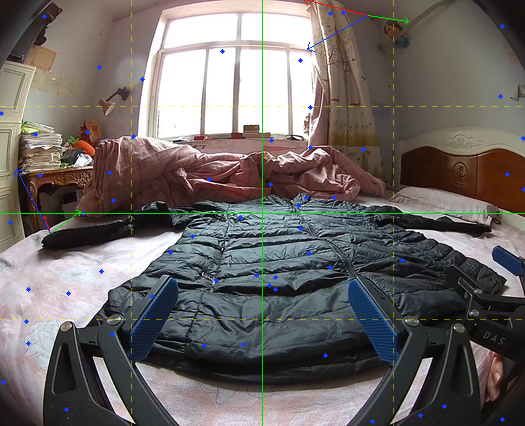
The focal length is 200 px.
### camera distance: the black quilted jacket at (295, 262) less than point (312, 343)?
No.

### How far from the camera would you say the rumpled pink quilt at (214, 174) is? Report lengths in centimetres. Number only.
78.8

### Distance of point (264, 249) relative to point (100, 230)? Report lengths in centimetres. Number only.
34.2

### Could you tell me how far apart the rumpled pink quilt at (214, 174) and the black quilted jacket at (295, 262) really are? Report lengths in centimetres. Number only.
62.7

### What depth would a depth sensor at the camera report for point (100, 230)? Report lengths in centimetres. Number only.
32.3

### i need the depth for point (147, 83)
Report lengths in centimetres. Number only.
123.9

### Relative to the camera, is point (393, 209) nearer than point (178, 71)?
Yes.

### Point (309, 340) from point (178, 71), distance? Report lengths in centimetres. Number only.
202.5

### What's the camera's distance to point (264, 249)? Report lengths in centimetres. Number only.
31.5

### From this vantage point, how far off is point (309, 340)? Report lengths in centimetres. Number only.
11.9

